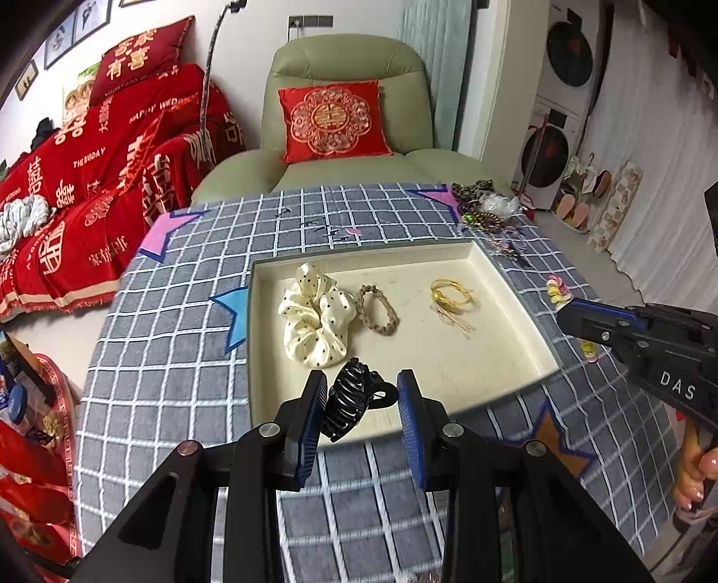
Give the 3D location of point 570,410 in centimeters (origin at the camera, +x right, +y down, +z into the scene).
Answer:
(22.6, 11.2, 22.2)

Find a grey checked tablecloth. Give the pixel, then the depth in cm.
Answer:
(179, 350), 25.0 cm

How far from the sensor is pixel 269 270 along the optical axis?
1.004ft

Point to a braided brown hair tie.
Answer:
(379, 309)

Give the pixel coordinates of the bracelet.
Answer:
[556, 287]

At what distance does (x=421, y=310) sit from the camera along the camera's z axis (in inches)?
11.84

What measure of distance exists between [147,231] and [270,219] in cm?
70.2

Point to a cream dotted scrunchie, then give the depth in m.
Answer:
(314, 320), 0.255 m

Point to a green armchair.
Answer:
(344, 60)

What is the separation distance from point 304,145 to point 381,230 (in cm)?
71.8

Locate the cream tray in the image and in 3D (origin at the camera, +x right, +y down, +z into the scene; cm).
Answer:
(507, 291), at (17.6, -1.9, 30.1)

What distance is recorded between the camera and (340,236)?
0.393 metres

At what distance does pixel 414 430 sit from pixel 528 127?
1518 millimetres

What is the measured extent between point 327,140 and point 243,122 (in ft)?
2.690

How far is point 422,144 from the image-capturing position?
3.549 feet

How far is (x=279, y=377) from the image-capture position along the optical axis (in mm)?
239

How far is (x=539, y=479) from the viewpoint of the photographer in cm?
4.8

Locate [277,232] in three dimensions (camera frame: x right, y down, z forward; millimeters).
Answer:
(-128, -112, 394)

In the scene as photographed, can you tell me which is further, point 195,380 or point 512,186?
point 512,186

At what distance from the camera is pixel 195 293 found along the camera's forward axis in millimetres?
306

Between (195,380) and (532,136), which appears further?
(532,136)

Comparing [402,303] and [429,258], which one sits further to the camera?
[429,258]

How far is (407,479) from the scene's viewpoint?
0.612ft
